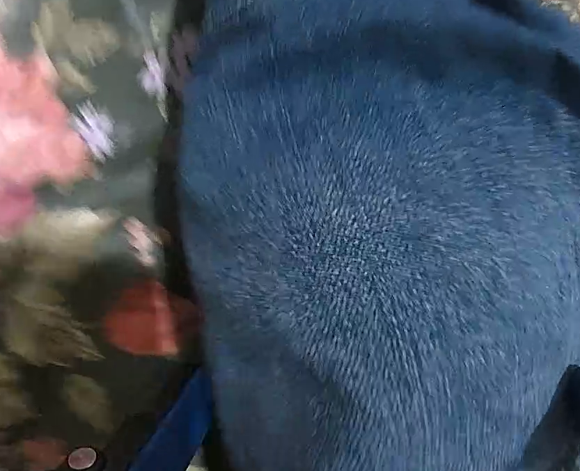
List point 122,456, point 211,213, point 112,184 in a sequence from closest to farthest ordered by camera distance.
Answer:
point 122,456 < point 211,213 < point 112,184

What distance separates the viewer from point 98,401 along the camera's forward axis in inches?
4.37

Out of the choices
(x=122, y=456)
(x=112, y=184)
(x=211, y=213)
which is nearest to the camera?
(x=122, y=456)

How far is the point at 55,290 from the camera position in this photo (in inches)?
4.32

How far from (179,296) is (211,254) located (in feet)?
0.108

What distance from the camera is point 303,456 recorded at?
0.083 m

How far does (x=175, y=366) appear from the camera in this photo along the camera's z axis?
4.85 inches

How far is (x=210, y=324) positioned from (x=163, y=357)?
33 mm

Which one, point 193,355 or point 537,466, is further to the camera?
point 193,355

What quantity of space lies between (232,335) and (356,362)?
0.031 metres

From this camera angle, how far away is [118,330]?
11.7 cm

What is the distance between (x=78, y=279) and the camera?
114mm

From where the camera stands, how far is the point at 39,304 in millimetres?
107

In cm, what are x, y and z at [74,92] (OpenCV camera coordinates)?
(-6.8, -4.2, 11.4)

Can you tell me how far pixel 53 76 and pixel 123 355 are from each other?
85 millimetres

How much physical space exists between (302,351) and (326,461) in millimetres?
24

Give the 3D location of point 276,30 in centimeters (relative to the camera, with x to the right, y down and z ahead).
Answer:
(-0.5, -5.1, 9.8)

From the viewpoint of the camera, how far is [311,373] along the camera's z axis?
0.084 metres

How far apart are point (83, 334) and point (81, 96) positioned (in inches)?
2.72

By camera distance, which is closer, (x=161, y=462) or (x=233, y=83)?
(x=161, y=462)

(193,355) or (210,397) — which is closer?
(210,397)

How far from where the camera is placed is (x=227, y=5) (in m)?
0.103

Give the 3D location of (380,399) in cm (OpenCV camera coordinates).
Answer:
(1.7, 3.2, 7.8)
